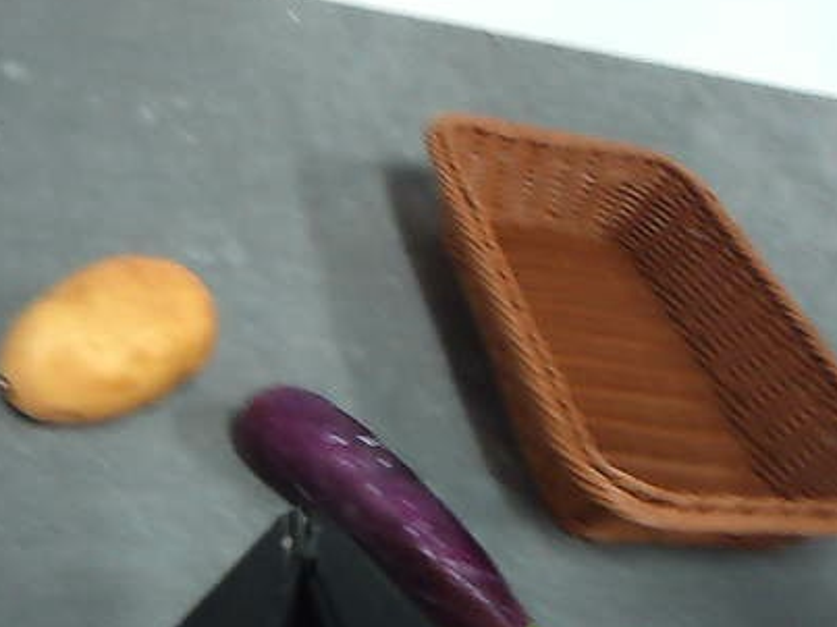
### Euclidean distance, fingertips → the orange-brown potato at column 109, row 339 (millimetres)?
238mm

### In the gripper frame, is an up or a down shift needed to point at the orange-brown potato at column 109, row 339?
down

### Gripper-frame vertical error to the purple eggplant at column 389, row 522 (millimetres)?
down 117mm

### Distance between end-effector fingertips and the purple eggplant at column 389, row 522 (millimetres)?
236mm

